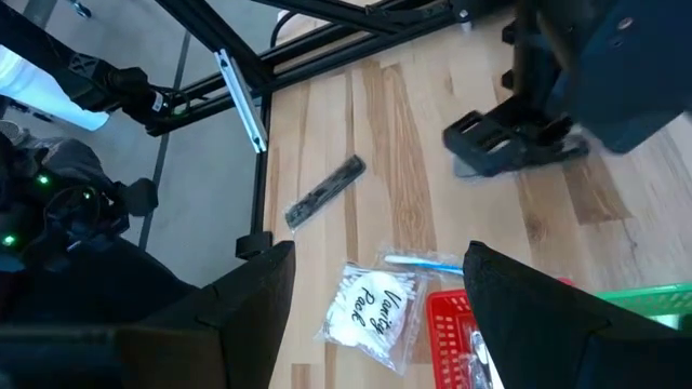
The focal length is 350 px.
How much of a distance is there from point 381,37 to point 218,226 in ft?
4.634

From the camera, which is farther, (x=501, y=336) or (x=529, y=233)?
(x=529, y=233)

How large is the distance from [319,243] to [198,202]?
154.9cm

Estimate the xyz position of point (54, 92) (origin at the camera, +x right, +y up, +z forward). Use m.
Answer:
(-1.909, 0.679, 2.271)

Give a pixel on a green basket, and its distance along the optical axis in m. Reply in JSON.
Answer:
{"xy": [649, 297], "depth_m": 0.242}

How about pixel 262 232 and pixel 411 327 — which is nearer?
pixel 411 327

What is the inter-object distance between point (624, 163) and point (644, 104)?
18.4cm

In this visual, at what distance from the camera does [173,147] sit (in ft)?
6.807

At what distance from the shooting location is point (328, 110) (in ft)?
1.645

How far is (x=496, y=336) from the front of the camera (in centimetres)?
8.5

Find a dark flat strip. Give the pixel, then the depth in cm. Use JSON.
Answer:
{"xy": [323, 193], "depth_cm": 45.4}

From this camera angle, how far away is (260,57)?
0.563 m

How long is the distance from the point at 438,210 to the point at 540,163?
108mm

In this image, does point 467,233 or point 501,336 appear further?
point 467,233

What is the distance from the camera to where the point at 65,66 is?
1.720 feet

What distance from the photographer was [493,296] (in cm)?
8.6

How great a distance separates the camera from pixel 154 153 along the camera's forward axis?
2.146 meters

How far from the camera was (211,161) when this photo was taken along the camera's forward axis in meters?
1.868

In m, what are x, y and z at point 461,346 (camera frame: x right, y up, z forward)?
(0.105, -0.138, 0.320)
